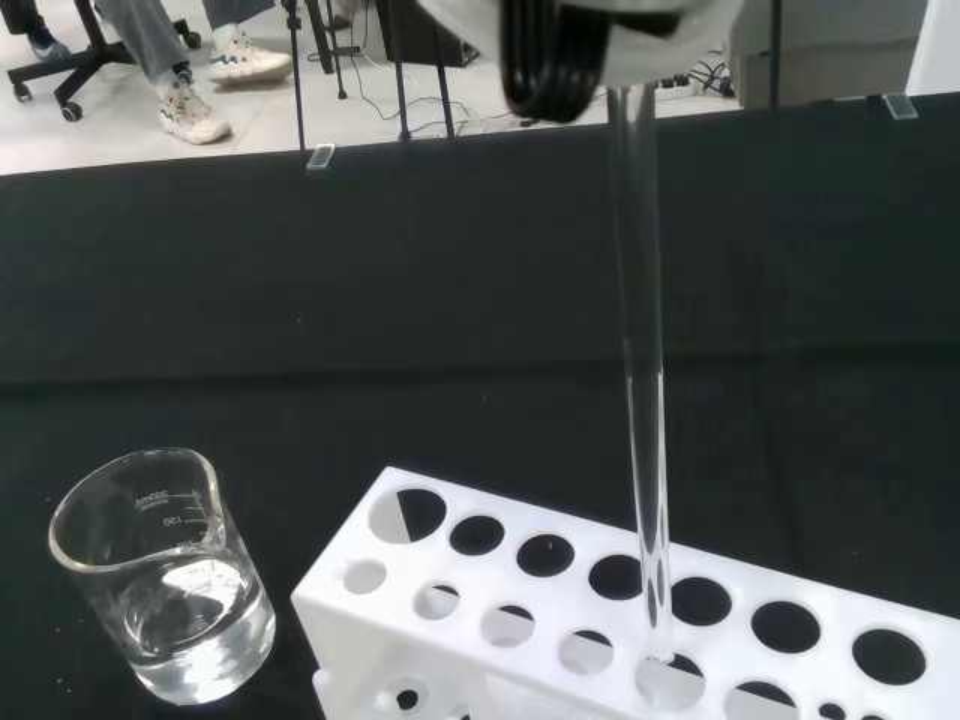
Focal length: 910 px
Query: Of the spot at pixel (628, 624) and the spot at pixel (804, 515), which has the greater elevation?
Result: the spot at pixel (628, 624)
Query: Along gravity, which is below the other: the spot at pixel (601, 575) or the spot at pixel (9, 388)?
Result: the spot at pixel (9, 388)
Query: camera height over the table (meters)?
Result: 0.359 m
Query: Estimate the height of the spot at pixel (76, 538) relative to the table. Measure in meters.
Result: 0.083 m
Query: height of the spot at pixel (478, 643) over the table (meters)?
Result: 0.092 m
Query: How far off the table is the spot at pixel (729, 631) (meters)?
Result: 0.092 m
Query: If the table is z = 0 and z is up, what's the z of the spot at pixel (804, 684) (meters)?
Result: 0.092 m
